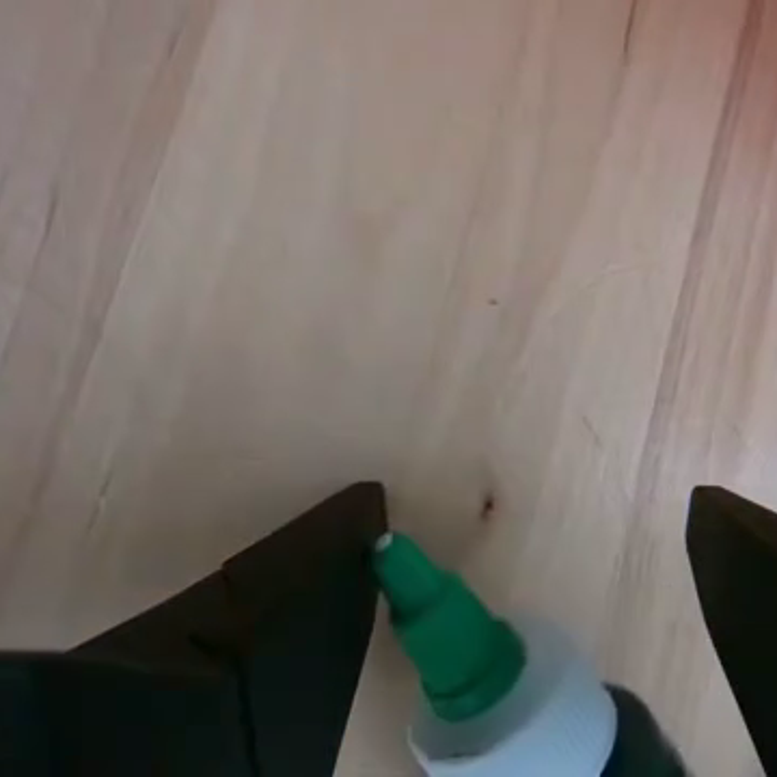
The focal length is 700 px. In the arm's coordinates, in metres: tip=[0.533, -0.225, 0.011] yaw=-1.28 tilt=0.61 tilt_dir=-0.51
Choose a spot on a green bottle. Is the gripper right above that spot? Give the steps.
Green bottle: at (495, 691)
Spot straight below the gripper: (485, 508)
Gap right in the image: about -0.008 m
Gap up in the image: about -0.025 m
Image right, in the arm's axes = (cos(yaw), sin(yaw)) = (cos(-1.28), sin(-1.28)) = (0.287, -0.958)
Image up, in the arm's axes = (-sin(yaw), cos(yaw)) = (0.958, 0.287)
Move = gap right * image right + gap up * image up = -0.008 * (0.287, -0.958) + (-0.025) * (0.958, 0.287) = (-0.026, 0.000) m
Target = tip + move = (0.533, -0.225) + (-0.026, 0.000) = (0.507, -0.225) m
Distance to move = sqrt((-0.026)^2 + 0.000^2) = 0.026 m
Lined up (within 0.02 m)? 0.026 >= 0.02, so no
